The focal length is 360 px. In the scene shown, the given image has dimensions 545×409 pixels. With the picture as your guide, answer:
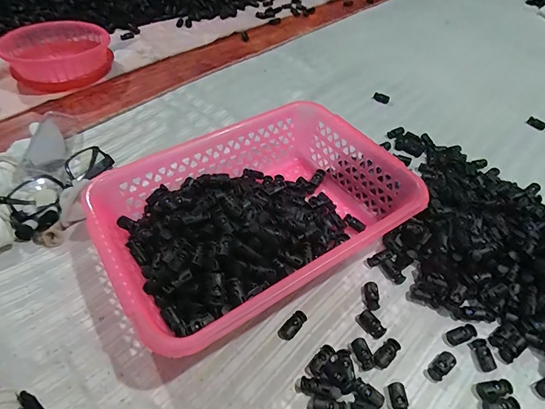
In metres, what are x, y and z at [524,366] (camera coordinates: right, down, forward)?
(0.227, 0.146, 0.321)

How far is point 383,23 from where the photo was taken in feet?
2.77

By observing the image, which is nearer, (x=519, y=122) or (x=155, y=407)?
(x=155, y=407)

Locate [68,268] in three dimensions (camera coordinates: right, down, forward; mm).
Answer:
(-216, 68, 379)

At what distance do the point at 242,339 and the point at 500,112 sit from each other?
0.55m

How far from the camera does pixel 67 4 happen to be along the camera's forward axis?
809 mm

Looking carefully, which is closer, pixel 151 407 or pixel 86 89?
pixel 151 407

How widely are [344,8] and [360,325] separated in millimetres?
873

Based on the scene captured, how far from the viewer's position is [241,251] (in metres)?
0.31

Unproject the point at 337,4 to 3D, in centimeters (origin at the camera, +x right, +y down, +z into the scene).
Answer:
(17.4, -53.2, 95.0)

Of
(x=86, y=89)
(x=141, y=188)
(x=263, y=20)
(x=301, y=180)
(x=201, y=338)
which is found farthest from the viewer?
(x=263, y=20)

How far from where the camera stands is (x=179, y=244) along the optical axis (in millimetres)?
323

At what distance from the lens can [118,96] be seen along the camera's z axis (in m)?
0.63

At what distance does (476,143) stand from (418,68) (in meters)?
0.23

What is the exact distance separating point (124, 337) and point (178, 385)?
0.232 ft

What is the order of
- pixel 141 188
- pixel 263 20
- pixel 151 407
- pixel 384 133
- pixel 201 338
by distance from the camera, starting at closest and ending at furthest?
pixel 201 338 < pixel 151 407 < pixel 141 188 < pixel 384 133 < pixel 263 20

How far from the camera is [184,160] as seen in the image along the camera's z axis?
402mm

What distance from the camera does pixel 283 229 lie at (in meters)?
0.34

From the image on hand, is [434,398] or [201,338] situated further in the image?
[434,398]

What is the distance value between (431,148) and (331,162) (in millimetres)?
167

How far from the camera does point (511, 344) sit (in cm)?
32.6

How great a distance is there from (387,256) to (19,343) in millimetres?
364

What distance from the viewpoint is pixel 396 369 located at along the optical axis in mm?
317
